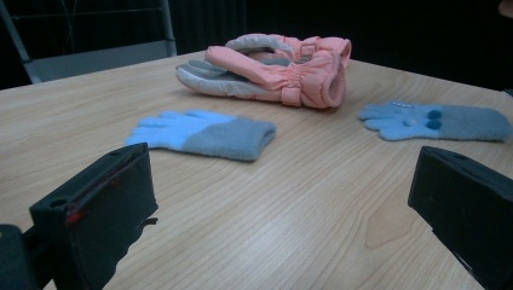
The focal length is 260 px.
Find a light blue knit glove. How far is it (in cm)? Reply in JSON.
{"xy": [207, 133], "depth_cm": 23.9}
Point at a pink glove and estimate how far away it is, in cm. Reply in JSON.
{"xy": [306, 83], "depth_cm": 28.4}
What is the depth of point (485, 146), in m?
0.243
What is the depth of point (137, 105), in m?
0.321
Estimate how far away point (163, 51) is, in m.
1.718
